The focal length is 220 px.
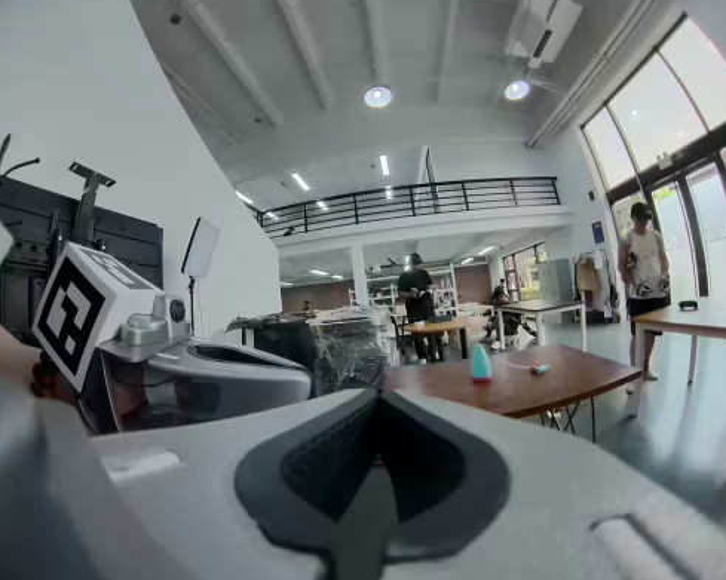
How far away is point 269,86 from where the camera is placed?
3925 mm

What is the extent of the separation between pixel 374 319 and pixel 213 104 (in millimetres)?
6544

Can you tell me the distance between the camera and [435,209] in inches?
185.63

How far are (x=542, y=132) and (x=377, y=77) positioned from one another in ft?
13.39

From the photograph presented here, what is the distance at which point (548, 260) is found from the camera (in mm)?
4711

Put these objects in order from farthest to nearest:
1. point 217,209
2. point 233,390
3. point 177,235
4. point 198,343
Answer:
1. point 217,209
2. point 177,235
3. point 198,343
4. point 233,390

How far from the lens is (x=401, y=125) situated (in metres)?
4.62

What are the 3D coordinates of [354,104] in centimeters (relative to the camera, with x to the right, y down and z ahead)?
(-30.4, -470.3, 467.1)

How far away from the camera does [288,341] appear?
1695 millimetres

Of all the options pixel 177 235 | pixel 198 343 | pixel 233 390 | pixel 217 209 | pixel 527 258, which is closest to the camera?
pixel 233 390

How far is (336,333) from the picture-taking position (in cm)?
134.8

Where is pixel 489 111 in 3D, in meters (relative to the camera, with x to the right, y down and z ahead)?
(3.136, -4.506, 4.181)

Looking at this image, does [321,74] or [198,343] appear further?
[321,74]

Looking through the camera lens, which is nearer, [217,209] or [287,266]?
[217,209]

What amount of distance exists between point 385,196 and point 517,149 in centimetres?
378.2

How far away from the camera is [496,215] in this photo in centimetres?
416.8

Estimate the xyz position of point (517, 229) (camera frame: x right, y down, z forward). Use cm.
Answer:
(349.1, -136.0, 430.4)

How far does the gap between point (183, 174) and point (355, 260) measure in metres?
3.52

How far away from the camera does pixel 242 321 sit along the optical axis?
1727mm

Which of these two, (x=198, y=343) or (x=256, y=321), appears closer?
(x=198, y=343)

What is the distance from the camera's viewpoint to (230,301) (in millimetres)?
1982

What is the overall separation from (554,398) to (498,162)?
5930 mm

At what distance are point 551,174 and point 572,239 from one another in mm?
1793
